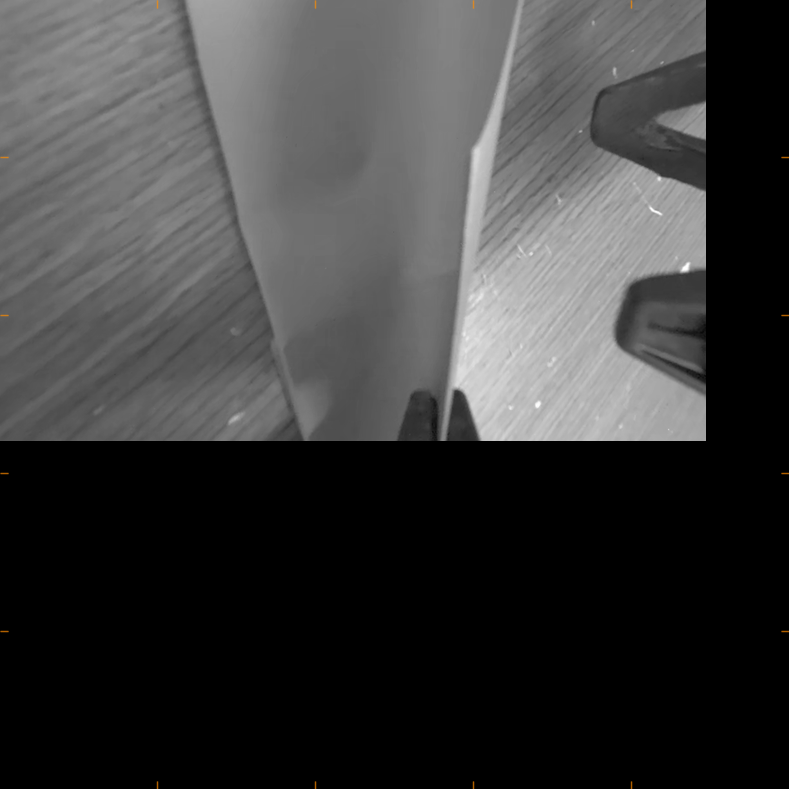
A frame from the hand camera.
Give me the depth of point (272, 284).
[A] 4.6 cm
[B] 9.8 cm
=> [B]
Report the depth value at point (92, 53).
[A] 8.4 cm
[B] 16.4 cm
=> [A]
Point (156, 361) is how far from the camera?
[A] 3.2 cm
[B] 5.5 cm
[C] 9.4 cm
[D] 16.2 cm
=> [C]
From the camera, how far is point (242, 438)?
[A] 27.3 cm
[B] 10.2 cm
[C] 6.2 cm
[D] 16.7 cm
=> [B]
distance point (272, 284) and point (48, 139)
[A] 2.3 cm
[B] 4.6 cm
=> [B]
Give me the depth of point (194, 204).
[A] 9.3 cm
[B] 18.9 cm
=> [A]
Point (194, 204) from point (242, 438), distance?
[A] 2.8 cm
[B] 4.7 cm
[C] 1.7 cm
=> [B]
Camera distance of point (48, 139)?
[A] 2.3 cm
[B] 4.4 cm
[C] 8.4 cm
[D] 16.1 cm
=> [C]
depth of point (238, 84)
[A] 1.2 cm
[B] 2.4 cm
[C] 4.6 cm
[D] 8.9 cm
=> [D]
